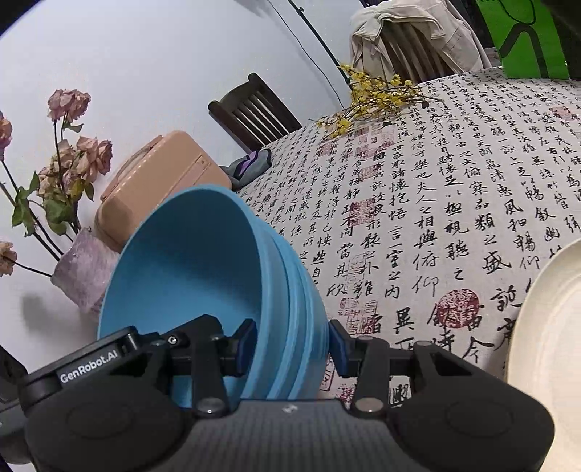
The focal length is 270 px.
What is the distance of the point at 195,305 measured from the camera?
0.183 m

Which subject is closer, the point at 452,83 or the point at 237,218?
the point at 237,218

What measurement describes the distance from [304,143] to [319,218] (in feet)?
1.147

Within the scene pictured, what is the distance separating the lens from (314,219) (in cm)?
41.7

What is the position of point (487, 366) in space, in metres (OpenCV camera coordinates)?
(0.155, 0.082, 0.160)

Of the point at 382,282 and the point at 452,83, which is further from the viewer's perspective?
the point at 452,83

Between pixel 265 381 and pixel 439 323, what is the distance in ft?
0.614

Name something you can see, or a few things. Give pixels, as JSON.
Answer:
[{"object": "cream plate", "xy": [552, 345]}]

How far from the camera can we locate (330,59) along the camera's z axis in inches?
55.01

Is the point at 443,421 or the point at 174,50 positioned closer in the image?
the point at 443,421

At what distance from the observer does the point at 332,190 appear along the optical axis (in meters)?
0.442

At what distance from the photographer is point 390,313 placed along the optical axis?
0.246 meters

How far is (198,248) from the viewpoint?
17.4 cm

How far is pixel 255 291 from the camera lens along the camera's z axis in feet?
0.564

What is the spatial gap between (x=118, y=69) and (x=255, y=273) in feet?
3.086

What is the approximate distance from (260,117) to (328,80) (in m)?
0.879

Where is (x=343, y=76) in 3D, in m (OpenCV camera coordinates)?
(0.350, -1.239, 1.476)

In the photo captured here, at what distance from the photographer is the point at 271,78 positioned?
1232 mm
